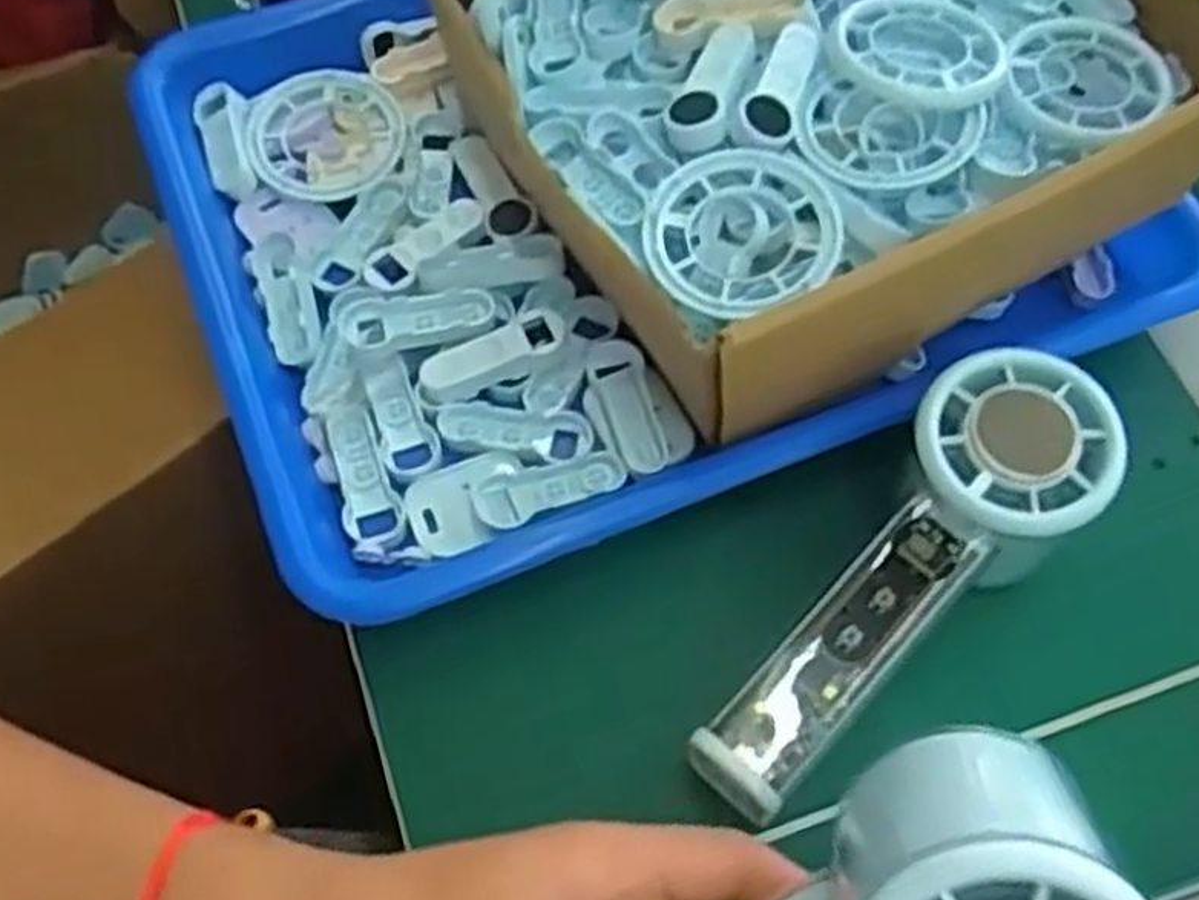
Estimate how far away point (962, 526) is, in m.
0.312
